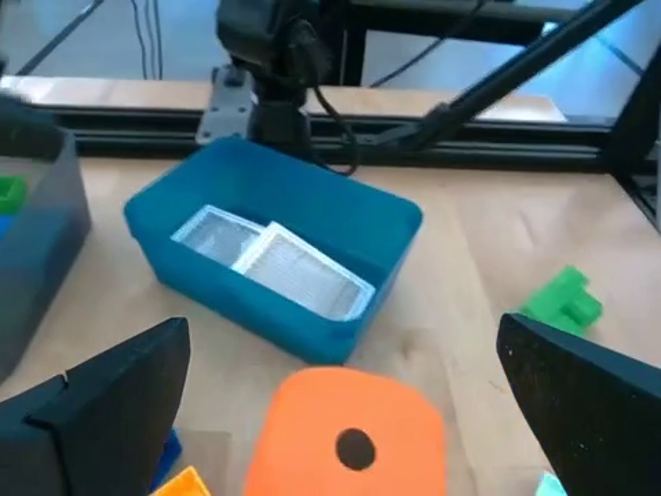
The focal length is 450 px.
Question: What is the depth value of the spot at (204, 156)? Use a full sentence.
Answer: Measured from the camera, the spot at (204, 156) is 0.361 meters away.

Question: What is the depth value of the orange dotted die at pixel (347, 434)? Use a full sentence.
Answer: Measured from the camera, the orange dotted die at pixel (347, 434) is 0.189 meters away.

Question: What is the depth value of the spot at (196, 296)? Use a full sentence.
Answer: Measured from the camera, the spot at (196, 296) is 0.323 meters away.

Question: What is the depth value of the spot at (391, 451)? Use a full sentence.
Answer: Measured from the camera, the spot at (391, 451) is 0.187 meters away.

